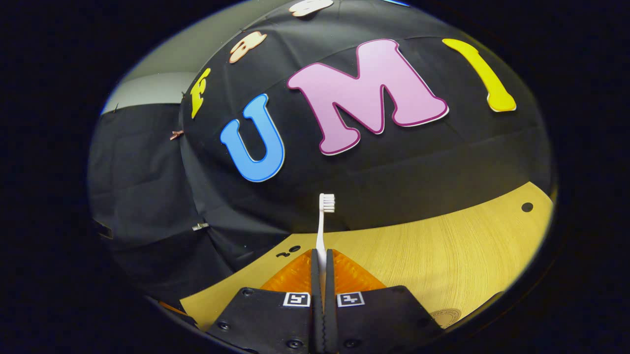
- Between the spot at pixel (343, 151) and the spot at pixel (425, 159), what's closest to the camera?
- The spot at pixel (425, 159).
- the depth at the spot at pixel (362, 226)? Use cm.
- Roughly 51.0 cm.
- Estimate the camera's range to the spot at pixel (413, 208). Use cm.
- Roughly 39.9 cm.
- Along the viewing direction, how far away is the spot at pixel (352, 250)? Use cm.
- Roughly 41.4 cm.
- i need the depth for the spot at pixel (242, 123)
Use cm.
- Roughly 51.4 cm.
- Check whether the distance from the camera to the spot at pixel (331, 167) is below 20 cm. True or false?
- False.
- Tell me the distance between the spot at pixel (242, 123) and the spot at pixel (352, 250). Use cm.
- Roughly 62.5 cm.
